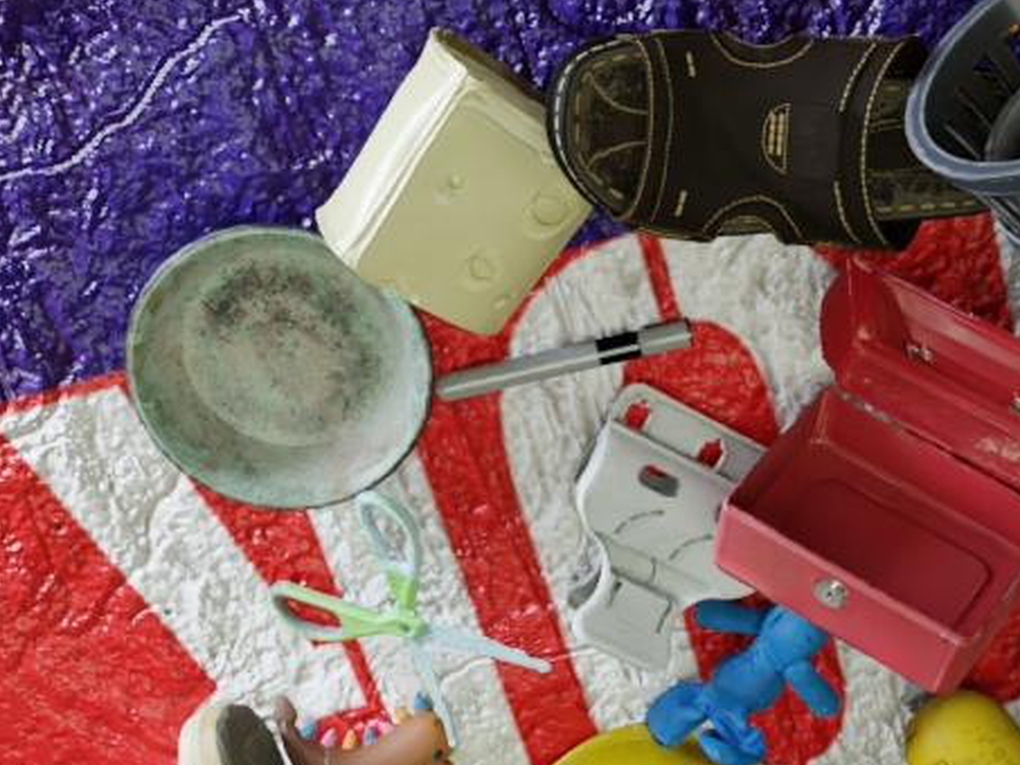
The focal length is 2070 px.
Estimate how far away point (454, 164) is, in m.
0.994
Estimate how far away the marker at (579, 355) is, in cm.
111.6
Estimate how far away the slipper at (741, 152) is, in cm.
101.7
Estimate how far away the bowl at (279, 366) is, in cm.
108.8
